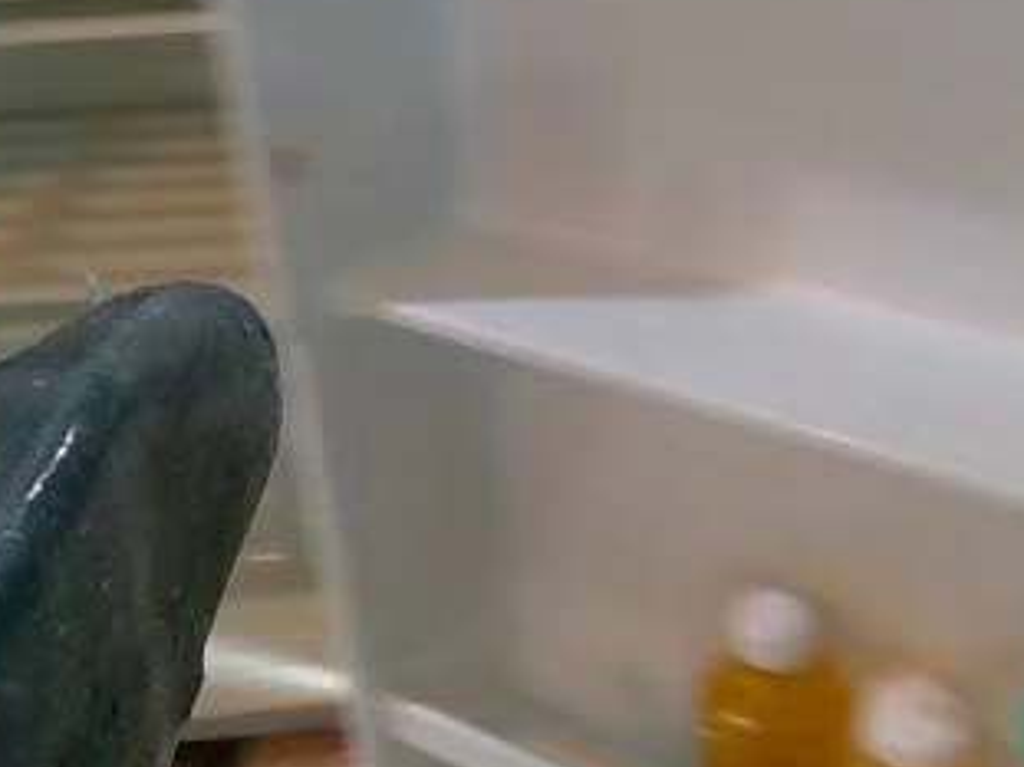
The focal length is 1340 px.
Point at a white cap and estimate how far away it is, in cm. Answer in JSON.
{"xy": [910, 719], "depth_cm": 51.2}
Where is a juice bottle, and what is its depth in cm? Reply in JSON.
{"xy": [772, 692], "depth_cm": 53.3}
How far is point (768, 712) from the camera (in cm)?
53.5
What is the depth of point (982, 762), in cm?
49.8
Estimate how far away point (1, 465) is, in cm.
6.8
